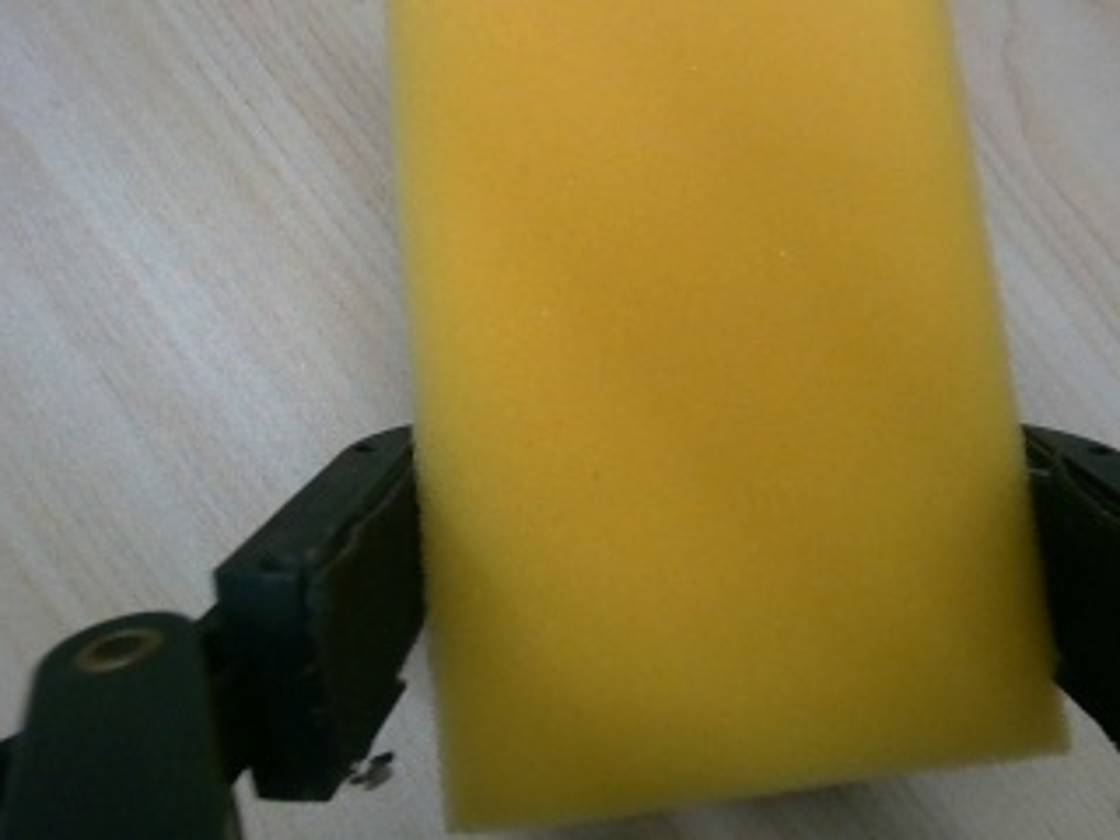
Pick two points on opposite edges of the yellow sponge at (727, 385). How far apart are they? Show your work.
Physical size ≈ 6.6 cm
Edge pixels: (417, 418), (1002, 356)
Apparent size = √((1002 − 417)² + (418 − 356)²) = 588 px
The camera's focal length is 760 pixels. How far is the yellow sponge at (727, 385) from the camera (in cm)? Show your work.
Distance from the camera = focal length × physical size / apparent size = 760 × 6.6 / 588 = 8.5 cm
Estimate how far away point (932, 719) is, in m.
0.080
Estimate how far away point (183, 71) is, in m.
0.122
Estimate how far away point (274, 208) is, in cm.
12.0
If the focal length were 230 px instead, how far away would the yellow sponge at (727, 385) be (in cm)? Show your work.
Distance from the camera = focal length × physical size / apparent size = 230 × 6.6 / 588 = 2.6 cm
